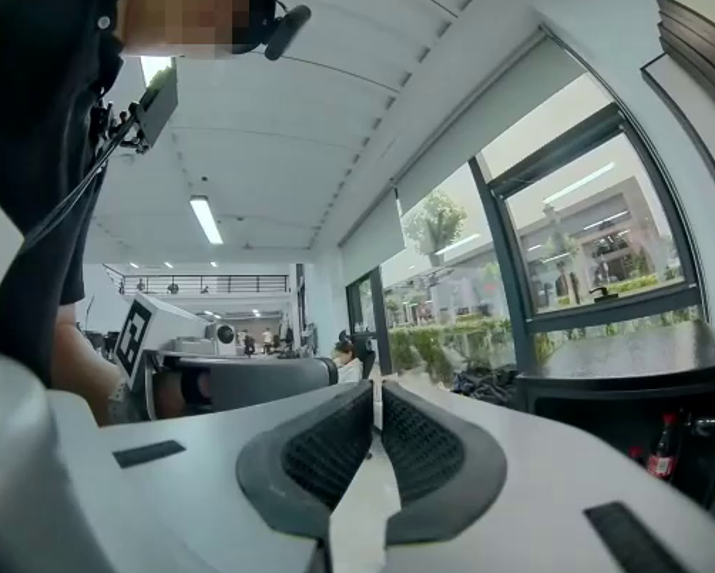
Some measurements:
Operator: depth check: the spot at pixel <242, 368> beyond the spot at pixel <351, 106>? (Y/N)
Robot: N.
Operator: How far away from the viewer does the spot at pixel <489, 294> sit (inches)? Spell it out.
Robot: Forty-eight inches.
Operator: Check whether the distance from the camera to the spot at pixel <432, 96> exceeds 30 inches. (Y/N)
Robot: Y.
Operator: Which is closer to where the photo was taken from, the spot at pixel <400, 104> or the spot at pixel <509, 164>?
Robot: The spot at pixel <509, 164>.
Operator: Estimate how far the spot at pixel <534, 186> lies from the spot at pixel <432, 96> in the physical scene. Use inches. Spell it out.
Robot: Thirty-six inches.
